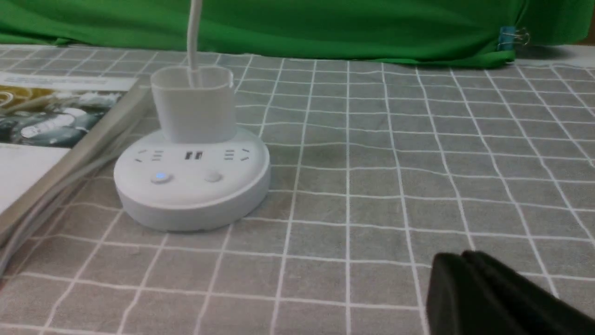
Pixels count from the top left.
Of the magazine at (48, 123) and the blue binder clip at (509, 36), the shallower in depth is the magazine.
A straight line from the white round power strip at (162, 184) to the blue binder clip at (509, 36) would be 53.3 cm long.
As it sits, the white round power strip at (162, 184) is 3.2 cm tall.
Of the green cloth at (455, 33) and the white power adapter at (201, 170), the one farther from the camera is the green cloth.
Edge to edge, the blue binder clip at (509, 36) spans 3.2 cm.
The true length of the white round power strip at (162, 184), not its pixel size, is 12.7 cm.
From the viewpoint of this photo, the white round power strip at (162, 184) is 34.2 cm away.
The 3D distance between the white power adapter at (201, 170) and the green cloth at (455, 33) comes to 44.7 cm.
